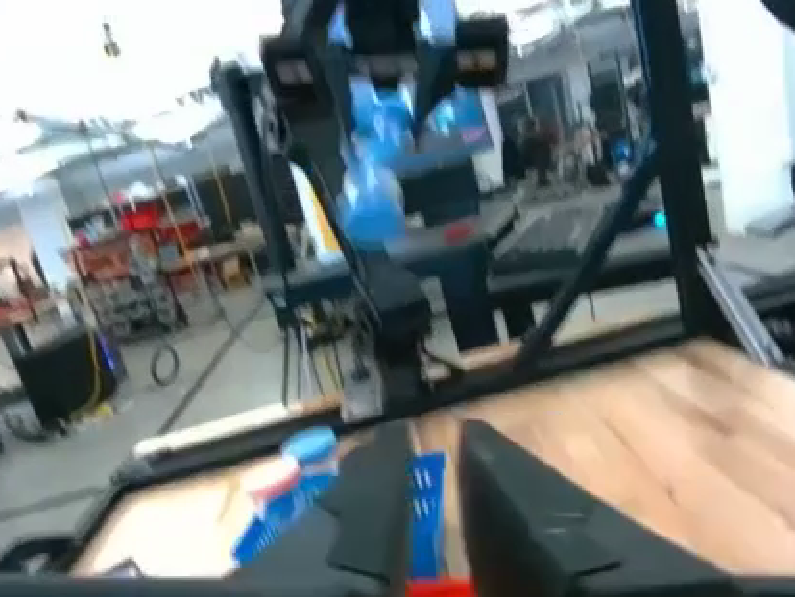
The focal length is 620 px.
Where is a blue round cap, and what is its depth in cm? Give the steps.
Position in the image: (308, 446)
Edges: (286, 454), (335, 437)
Size in the image = sqrt((335 - 286)^2 + (454 - 437)^2) = 52 px
True size ≈ 4.0 cm
Depth = focal length * true size / size in the image = 620 * 4.0 / 52 = 47.7 cm
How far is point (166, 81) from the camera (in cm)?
471.7
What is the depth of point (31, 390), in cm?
400.1
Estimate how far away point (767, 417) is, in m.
0.534
